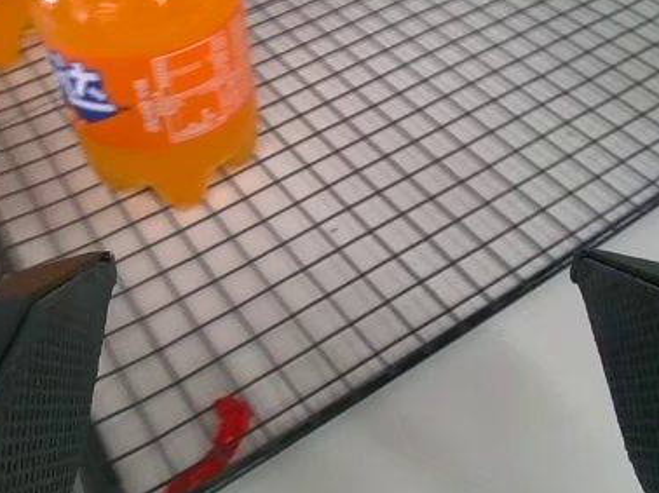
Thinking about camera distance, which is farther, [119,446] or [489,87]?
[489,87]

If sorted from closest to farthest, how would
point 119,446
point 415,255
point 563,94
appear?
1. point 119,446
2. point 415,255
3. point 563,94

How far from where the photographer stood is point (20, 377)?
2.77 inches

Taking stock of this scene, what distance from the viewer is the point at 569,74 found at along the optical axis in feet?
0.91

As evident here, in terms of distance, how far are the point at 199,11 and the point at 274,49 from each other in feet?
0.36

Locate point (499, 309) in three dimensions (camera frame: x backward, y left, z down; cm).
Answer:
(-21.0, -5.0, 1.8)

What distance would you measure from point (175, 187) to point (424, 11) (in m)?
0.15

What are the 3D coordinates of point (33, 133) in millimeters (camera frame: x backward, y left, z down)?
(-265, 118, -45)

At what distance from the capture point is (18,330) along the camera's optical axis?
0.236 feet

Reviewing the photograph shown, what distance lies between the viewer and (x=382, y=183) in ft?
0.80

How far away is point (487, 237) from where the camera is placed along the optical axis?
227 millimetres

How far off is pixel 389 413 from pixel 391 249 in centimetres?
5.7

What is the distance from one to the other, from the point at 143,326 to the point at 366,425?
0.246 ft

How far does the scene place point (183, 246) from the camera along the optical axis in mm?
230

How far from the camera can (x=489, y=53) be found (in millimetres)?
286

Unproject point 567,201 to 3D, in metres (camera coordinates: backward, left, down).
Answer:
(-0.235, -0.079, -0.016)

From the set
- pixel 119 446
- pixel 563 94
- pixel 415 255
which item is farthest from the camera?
pixel 563 94

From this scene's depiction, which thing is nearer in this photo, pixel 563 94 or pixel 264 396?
pixel 264 396

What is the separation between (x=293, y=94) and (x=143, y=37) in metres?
0.10

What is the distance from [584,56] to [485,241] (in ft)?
0.36

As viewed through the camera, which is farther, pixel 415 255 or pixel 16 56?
pixel 16 56

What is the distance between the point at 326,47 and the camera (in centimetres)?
29.3

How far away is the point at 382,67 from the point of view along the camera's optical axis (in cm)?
28.4
